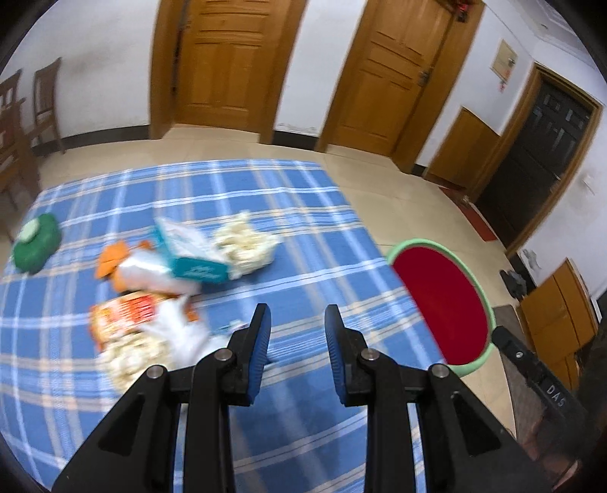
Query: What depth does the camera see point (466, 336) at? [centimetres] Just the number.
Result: 34
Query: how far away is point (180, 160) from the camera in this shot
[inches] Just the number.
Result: 51
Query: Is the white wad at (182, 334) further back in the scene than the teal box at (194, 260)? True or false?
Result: false
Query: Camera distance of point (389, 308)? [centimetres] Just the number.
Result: 24
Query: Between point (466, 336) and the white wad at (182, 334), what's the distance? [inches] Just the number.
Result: 18
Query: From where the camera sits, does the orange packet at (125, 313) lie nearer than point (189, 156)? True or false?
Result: true
